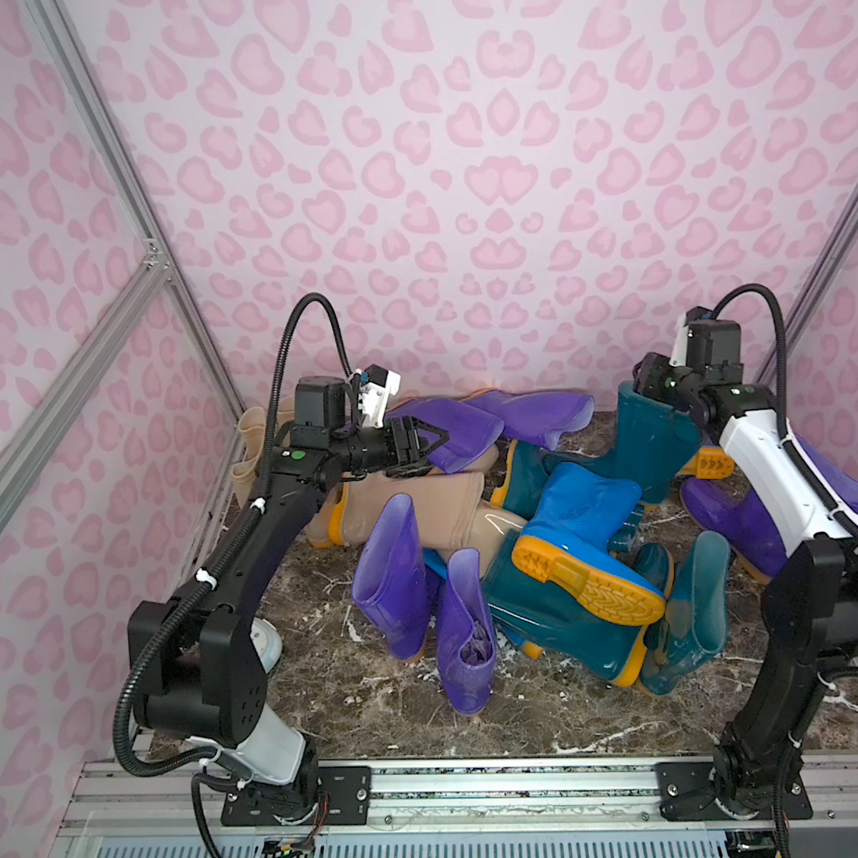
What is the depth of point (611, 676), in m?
0.805
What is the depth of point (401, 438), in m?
0.720
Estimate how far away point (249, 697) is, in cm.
47.5
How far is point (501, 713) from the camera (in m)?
0.824
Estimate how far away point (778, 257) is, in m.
0.986
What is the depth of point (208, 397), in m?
1.162
